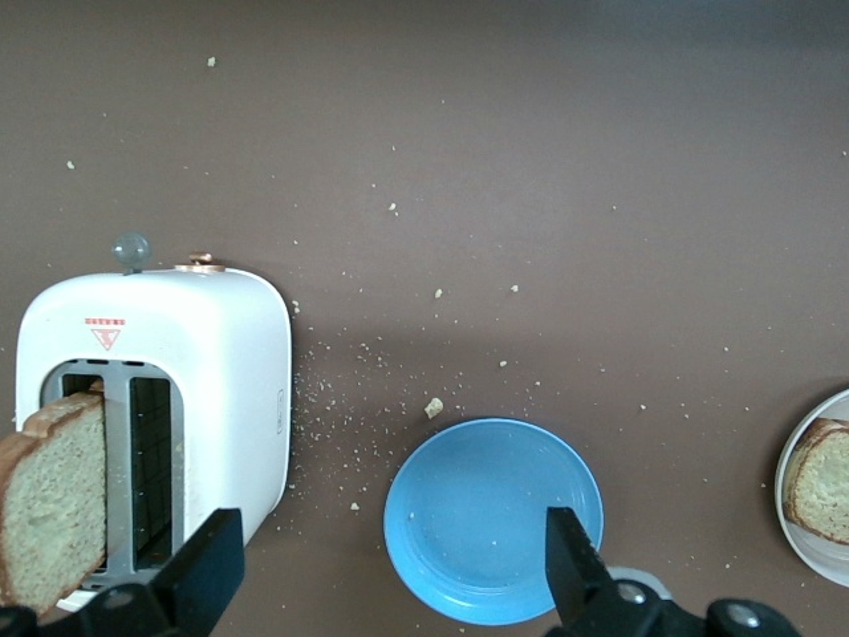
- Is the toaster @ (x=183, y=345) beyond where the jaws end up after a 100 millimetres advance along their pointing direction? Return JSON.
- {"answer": true}
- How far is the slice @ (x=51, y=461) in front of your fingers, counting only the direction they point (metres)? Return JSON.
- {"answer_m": 0.107}
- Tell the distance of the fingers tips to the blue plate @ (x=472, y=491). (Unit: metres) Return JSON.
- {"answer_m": 0.329}
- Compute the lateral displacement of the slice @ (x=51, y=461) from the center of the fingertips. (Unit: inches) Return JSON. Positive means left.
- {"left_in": 7.6}
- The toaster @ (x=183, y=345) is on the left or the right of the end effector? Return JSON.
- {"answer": "left"}
